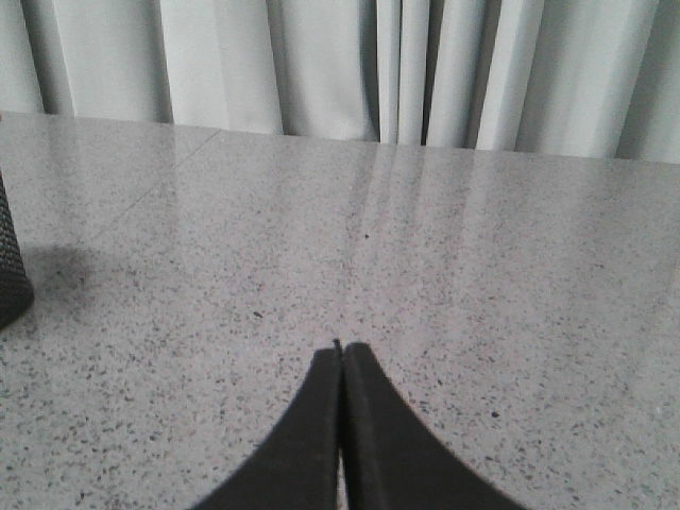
Weighing the spot at pixel 660,234 against the spot at pixel 239,451 for camera distance, the nearer is the spot at pixel 239,451.
Weighing the spot at pixel 20,199 against the spot at pixel 98,417 for camera distance, the nearer is the spot at pixel 98,417.
Weighing the spot at pixel 550,90 against the spot at pixel 469,408 for camera distance, the nearer is the spot at pixel 469,408.
The scene depth at the spot at pixel 97,376 is 229 mm.
